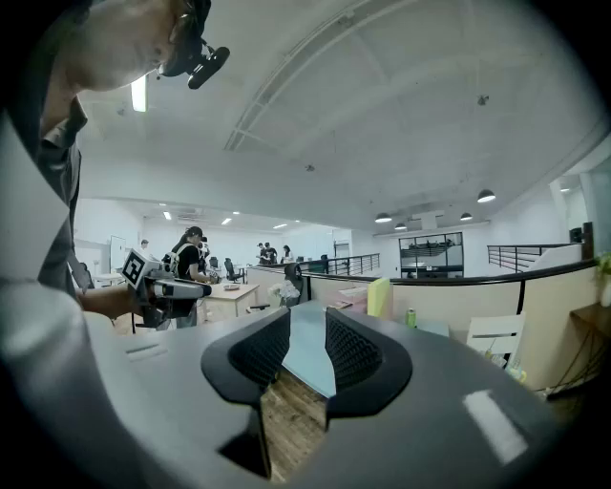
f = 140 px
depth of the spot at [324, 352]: 0.63 metres
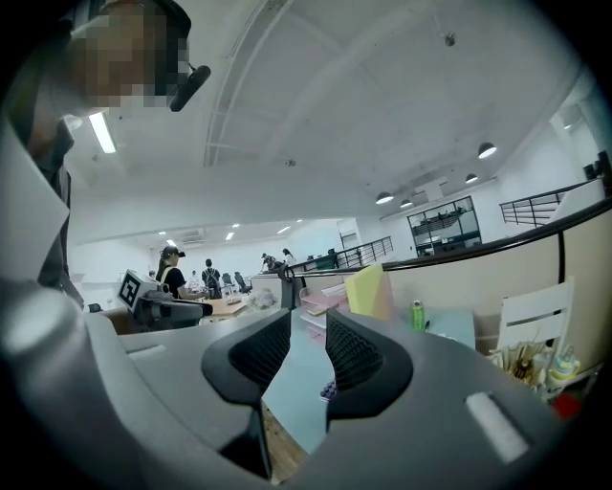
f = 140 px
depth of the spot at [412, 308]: 0.49 metres
